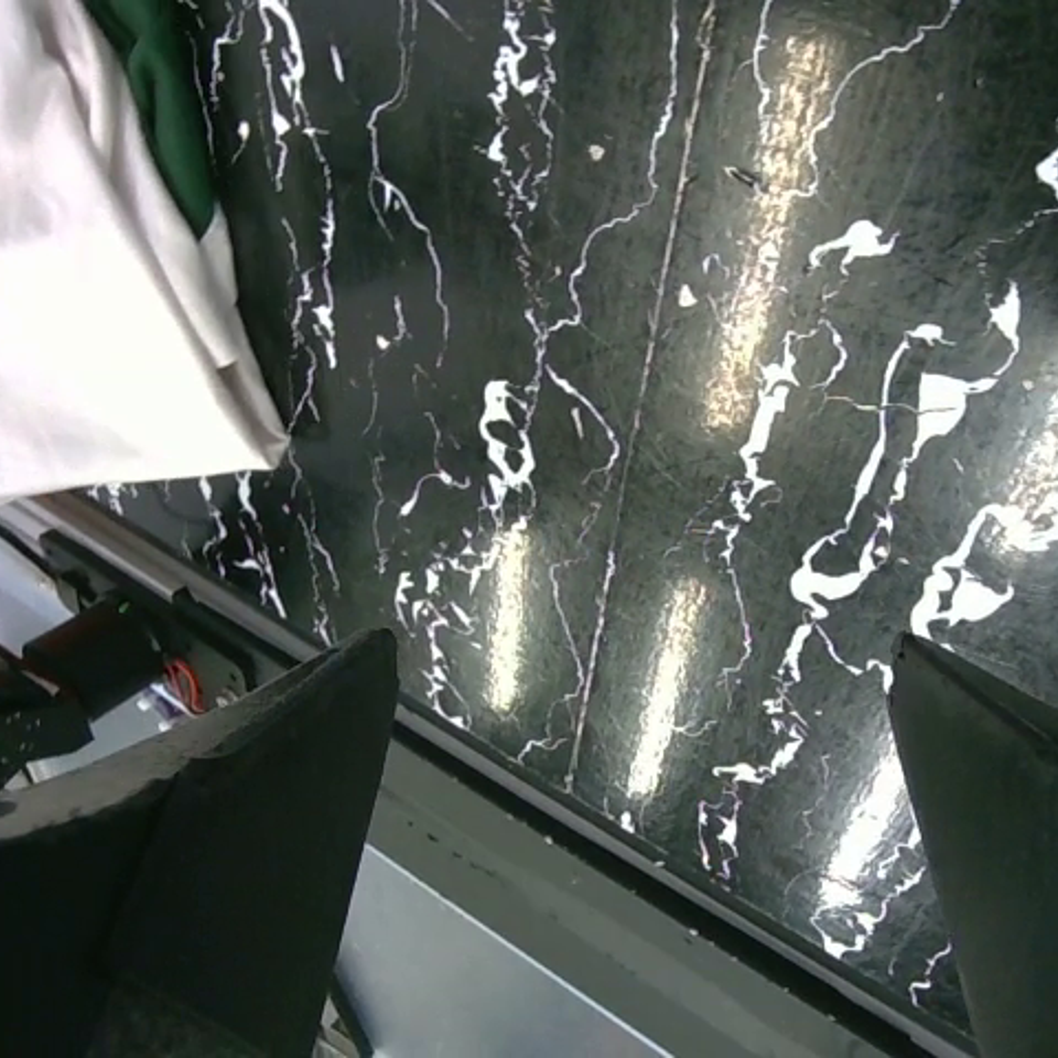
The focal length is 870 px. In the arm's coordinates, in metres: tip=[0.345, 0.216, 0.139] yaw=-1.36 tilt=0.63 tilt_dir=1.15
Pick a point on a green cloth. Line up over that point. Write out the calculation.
Green cloth: pixel (142, 31)
Where the gripper would land: (870, 413)
Gap right in the picture ≈ -0.267 m
Gap up in the picture ≈ 0.098 m
Picture right, in the arm's axes = (cos(yaw), sin(yaw)) = (cos(-1.36), sin(-1.36)) = (0.209, -0.978)
Picture up, in the arm's axes = (-sin(yaw), cos(yaw)) = (0.978, 0.209)
Move = gap right · picture right + gap up · picture up = -0.267 · (0.209, -0.978) + 0.098 · (0.978, 0.209) = (0.040, 0.282) m
New position = tip + move = (0.345, 0.216) + (0.040, 0.282) = (0.385, 0.498) m
Distance to move = √(0.040² + 0.282²) = 0.285 m
Lined up before moving (within 0.02 m)? 0.285 ≥ 0.02, so no
